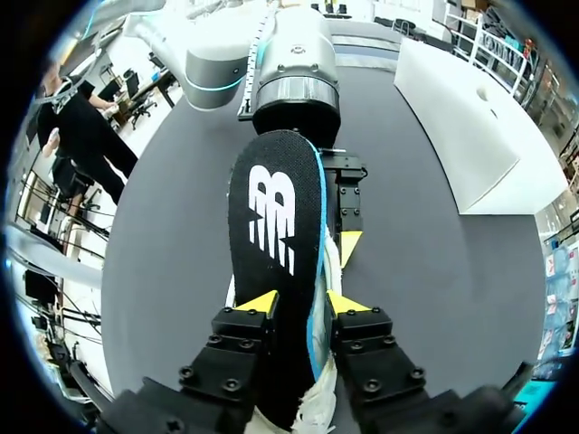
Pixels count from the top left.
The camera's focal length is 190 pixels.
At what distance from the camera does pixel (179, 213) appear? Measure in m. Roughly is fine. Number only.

0.26

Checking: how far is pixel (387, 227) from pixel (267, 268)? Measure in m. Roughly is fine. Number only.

0.16

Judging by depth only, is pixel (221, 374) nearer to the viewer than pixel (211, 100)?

Yes.

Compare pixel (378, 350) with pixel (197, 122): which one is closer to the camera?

pixel (378, 350)

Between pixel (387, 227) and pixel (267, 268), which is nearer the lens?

pixel (267, 268)

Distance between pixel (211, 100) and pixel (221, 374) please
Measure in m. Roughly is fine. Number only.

0.33

